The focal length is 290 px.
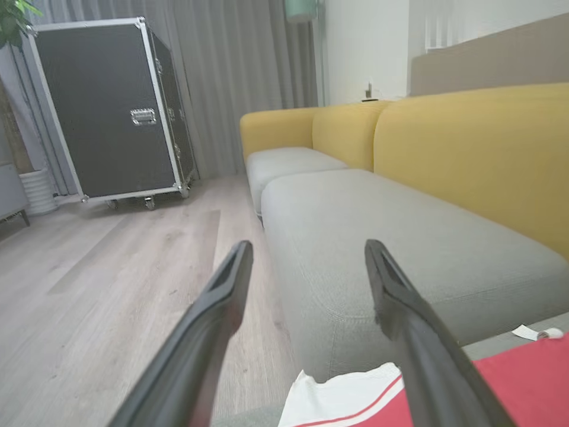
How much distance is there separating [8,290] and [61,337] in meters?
0.608

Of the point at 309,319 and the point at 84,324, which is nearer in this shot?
the point at 309,319

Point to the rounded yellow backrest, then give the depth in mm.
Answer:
[520,149], 665 mm

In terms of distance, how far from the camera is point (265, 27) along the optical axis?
3077 millimetres

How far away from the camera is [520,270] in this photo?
49.6 cm

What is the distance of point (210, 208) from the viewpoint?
88.33 inches

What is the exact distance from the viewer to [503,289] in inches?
18.66

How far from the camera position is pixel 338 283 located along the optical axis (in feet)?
1.708

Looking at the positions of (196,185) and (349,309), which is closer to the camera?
(349,309)

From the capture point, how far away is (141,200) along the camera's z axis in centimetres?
264.2

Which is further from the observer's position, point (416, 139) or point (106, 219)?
point (106, 219)

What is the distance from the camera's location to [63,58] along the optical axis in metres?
1.945

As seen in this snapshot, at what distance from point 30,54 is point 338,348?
377.4 centimetres

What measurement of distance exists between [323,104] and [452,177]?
2472 mm

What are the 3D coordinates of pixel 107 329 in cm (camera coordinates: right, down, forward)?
(-60.7, 39.8, 100.7)

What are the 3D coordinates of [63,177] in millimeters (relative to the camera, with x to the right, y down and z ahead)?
(-2289, -378, 3131)

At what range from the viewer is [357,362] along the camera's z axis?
0.441 meters

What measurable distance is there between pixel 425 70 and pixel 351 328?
149.3 centimetres
